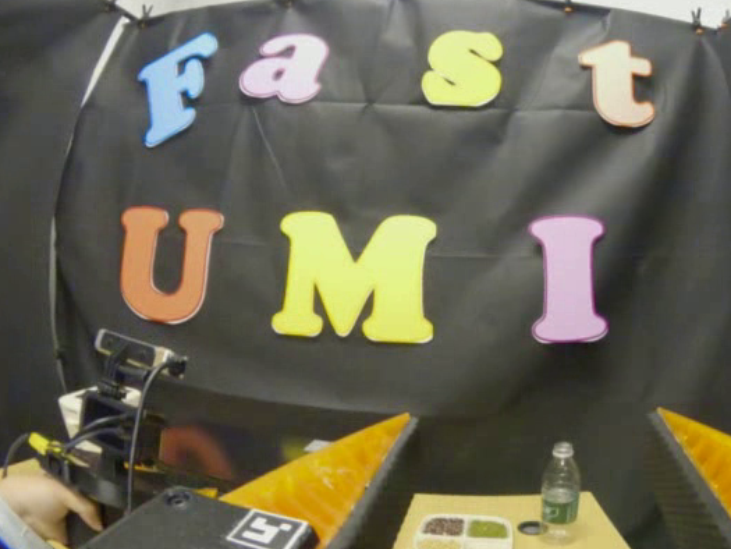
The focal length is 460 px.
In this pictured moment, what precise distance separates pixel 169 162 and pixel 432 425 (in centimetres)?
96.0

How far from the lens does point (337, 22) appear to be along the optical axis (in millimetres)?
1069

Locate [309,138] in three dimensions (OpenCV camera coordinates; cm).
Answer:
(-15.2, -36.0, 103.4)

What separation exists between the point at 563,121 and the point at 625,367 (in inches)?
25.92

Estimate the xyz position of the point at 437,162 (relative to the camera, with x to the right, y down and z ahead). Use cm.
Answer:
(15.5, -28.5, 96.6)

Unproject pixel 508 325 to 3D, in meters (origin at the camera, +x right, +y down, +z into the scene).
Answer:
(0.290, 0.122, 0.877)

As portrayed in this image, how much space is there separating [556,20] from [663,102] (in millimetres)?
404

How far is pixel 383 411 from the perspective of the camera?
915 millimetres

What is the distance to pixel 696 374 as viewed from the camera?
0.753 meters

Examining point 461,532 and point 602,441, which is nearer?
point 461,532

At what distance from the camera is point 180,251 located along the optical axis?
1.040 m

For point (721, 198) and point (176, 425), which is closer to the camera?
point (721, 198)

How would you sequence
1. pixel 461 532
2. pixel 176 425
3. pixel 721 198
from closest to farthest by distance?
1. pixel 461 532
2. pixel 721 198
3. pixel 176 425

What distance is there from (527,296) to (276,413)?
62.1 cm

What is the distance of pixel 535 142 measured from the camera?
35.95 inches

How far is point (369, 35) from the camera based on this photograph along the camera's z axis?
1.048 metres

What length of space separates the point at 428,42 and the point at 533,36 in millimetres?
284

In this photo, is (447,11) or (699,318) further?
(447,11)

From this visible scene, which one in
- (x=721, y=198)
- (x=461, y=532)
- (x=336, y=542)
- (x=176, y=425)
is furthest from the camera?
(x=176, y=425)

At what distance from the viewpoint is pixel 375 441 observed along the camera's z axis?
0.140m

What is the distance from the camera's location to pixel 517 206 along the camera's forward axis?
0.908 metres

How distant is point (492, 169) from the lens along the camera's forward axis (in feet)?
3.075

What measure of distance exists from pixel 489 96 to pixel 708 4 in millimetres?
882
